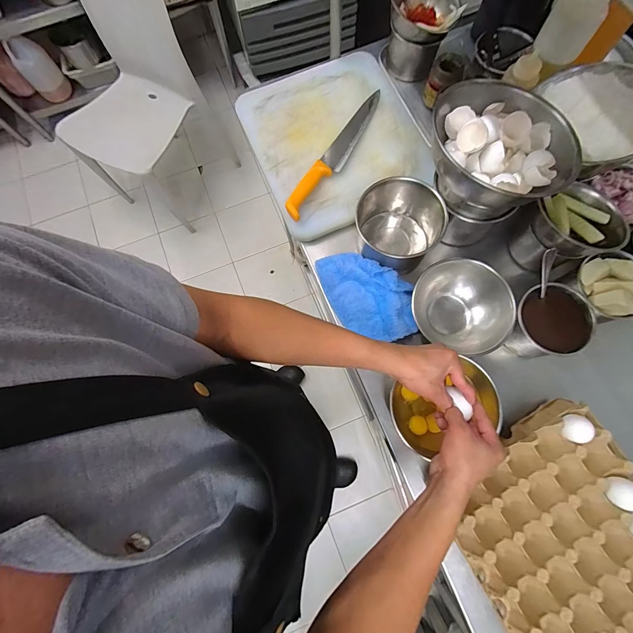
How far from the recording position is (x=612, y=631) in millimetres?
412

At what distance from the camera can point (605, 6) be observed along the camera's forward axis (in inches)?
19.18

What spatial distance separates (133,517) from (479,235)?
0.659 m

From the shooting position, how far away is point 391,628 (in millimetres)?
302

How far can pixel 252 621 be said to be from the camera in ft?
0.739

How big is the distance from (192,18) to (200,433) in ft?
8.290

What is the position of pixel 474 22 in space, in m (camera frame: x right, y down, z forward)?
(0.372, -0.691, 0.752)

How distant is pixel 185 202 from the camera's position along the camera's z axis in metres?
1.664

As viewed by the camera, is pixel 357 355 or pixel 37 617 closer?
pixel 37 617

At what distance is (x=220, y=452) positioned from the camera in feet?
0.868

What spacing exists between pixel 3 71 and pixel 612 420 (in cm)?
277.0

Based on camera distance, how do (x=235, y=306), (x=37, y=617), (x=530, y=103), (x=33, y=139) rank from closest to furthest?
(x=37, y=617) < (x=235, y=306) < (x=530, y=103) < (x=33, y=139)

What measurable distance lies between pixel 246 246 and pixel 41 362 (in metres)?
1.461

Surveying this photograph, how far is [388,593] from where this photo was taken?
0.321m

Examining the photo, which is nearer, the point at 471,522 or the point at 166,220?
the point at 471,522

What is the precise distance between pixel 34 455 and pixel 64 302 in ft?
0.276

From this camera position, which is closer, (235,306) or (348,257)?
(235,306)

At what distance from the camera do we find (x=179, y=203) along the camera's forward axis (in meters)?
1.669

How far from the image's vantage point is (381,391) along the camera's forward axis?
0.602m

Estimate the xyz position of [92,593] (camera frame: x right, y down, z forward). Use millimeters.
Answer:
(-103, 127, 147)

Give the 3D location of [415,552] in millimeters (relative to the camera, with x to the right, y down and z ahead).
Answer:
(105, 249, 339)

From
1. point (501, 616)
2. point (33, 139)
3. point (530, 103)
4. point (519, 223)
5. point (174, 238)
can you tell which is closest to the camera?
point (501, 616)

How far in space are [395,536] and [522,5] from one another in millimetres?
1001
